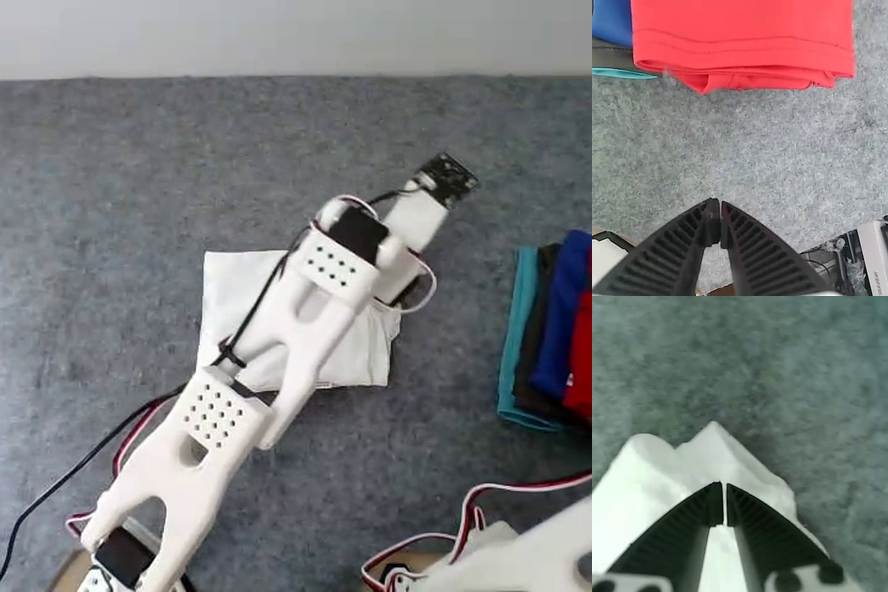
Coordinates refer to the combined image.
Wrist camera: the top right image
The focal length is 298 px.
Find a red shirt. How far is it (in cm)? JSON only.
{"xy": [741, 40], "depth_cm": 16.6}
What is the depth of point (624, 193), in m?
0.24
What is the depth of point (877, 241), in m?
1.04
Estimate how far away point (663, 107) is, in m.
0.24
